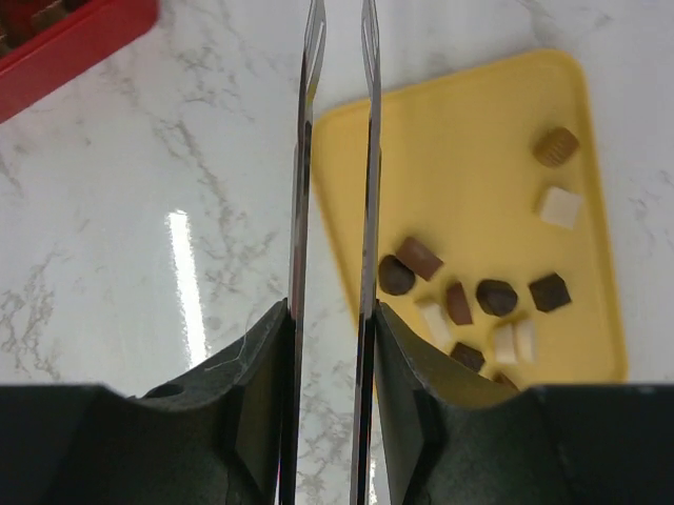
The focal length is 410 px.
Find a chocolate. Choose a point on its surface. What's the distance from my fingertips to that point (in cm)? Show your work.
Where the fingertips would meet: at (329, 311), depth ~ 14.9 cm
Chocolate: at (413, 253), depth ~ 32.3 cm
Ahead = object depth - fingertip depth = 32.3 - 14.9 = 17.4 cm
Right of the fingertips ~ 6.3 cm
Down from the fingertips ~ -2.1 cm
Distance = sqrt(ahead**2 + right**2 + down**2) = sqrt(17.4**2 + 6.3**2 + (-2.1)**2) = 18.6 cm
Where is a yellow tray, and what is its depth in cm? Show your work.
Pixel: (464, 183)
Opposite edges: (464, 71), (510, 377)
Size in the image = sqrt((510 - 464)**2 + (377 - 71)**2) = 309 px
Real size ~ 26.2 cm
Depth = focal length * real size / size in the image = 410 * 26.2 / 309 = 34.8 cm
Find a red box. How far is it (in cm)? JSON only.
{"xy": [90, 34], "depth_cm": 26.4}
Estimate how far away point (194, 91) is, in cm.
31.0
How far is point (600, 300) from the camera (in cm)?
35.5
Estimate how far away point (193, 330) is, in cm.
34.8
